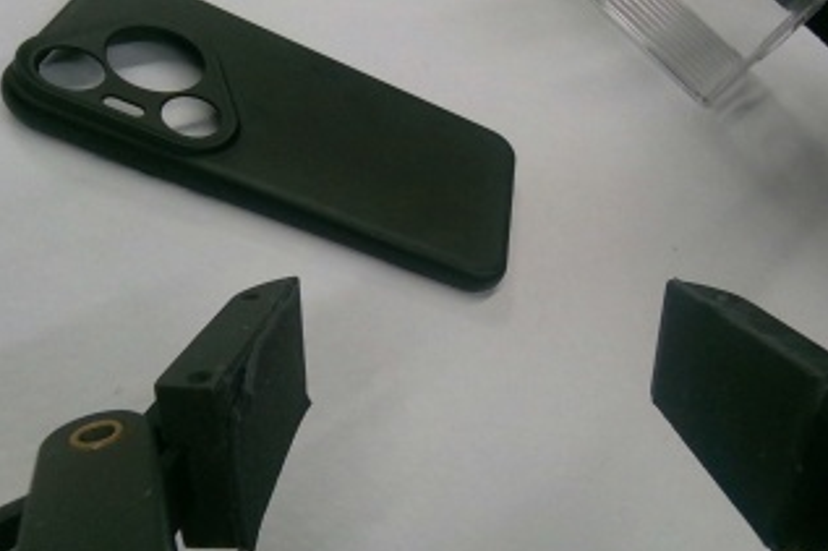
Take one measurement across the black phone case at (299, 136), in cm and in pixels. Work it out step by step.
Physical span ~ 16.1 cm
Edge pixels: (40, 33), (509, 220)
Span in the image = sqrt((509 - 40)**2 + (220 - 33)**2) = 505 px
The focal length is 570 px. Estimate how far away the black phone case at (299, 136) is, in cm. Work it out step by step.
Depth = focal length * physical span / span in the image = 570 * 16.1 / 505 = 18.2 cm
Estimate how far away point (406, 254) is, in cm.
19.0
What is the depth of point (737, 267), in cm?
27.4
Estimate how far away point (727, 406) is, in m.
0.086
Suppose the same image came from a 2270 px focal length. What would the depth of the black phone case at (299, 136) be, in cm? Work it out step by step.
Depth = focal length * physical span / span in the image = 2270 * 16.1 / 505 = 72.4 cm
